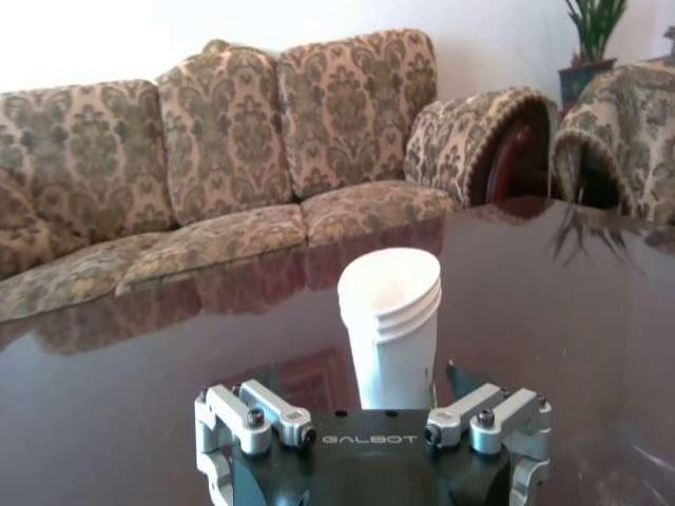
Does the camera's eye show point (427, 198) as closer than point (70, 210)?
Yes

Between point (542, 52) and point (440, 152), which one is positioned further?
point (542, 52)

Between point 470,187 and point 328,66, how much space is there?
0.813m

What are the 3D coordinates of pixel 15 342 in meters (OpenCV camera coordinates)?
(-0.515, 0.097, 0.535)

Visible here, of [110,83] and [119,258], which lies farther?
[110,83]

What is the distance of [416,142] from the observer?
5.043ft

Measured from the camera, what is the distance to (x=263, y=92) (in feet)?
5.080

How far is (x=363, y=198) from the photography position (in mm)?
1231

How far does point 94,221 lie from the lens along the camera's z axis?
4.726 feet

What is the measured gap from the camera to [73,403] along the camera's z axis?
354mm

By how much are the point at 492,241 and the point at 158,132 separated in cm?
146.4

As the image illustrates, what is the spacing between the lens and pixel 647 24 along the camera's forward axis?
2092mm

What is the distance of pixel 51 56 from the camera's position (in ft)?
5.300

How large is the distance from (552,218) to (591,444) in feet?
1.536

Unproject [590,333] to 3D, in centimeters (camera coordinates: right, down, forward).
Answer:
(22.1, 4.9, 30.3)

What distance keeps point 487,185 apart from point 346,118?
0.702 meters

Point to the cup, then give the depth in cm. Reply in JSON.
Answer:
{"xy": [391, 317], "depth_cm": 19.0}

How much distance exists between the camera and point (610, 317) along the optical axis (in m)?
0.319
